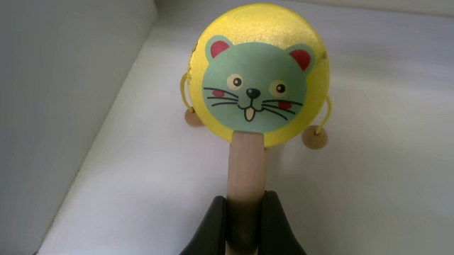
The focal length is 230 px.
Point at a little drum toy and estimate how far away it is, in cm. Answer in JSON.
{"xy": [257, 74], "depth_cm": 7.9}
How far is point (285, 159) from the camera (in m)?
0.132
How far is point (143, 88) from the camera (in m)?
0.158
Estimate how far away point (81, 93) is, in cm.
12.9
